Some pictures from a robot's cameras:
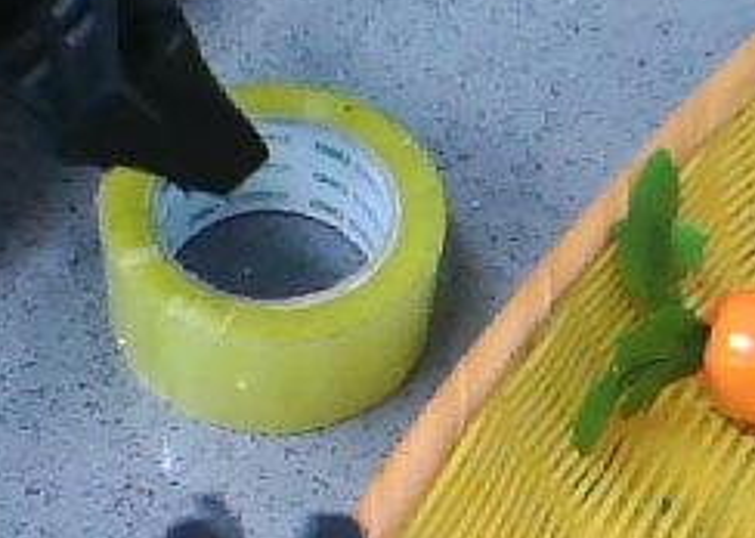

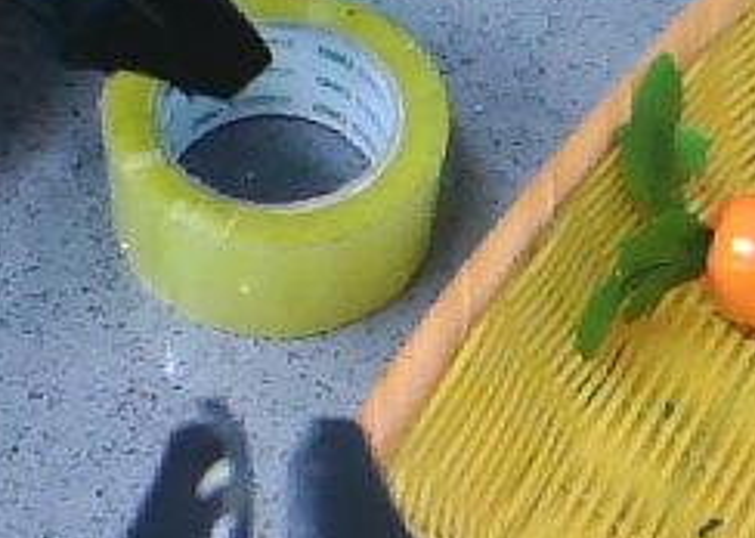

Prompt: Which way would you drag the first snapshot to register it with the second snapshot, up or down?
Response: up

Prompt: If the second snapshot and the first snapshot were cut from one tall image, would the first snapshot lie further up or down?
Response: up

